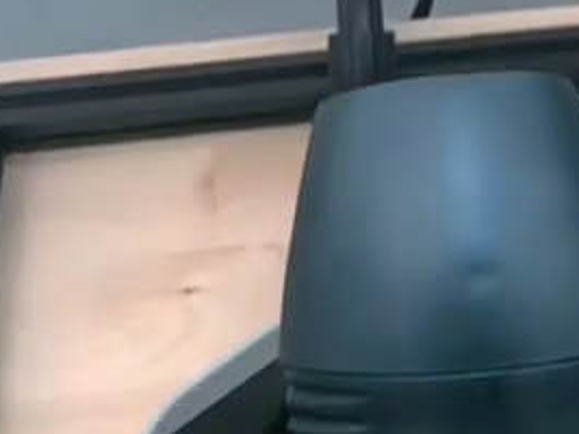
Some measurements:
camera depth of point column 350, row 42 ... 25.2 centimeters
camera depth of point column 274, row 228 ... 25.7 centimeters
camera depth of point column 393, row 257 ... 7.5 centimeters
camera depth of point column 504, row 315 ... 6.9 centimeters
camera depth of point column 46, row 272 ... 26.4 centimeters
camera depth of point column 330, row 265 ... 8.0 centimeters
